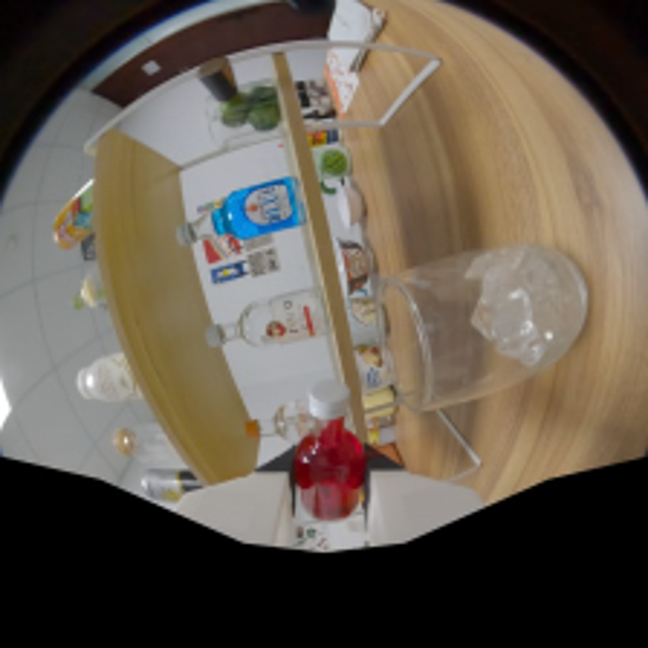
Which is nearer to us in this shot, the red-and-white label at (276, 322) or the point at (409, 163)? the red-and-white label at (276, 322)
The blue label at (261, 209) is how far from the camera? 0.151 m
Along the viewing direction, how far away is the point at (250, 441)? 0.367 m
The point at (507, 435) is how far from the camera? 0.195 m
